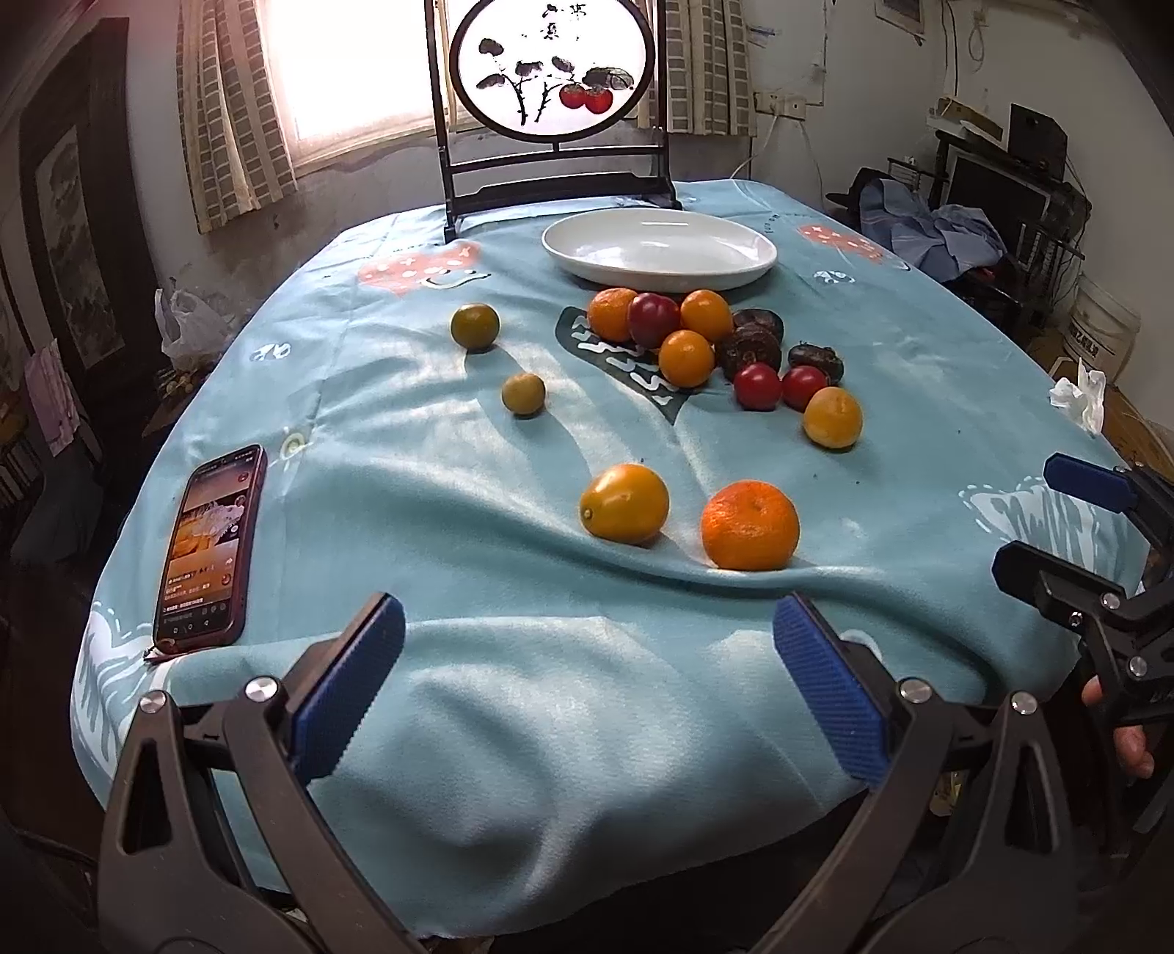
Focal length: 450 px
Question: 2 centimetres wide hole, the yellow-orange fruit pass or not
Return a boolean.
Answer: false

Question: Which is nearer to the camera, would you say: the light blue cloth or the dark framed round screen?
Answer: the light blue cloth

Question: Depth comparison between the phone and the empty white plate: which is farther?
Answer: the empty white plate

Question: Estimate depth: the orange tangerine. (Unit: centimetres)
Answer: 18 centimetres

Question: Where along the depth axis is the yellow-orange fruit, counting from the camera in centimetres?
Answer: 19 centimetres

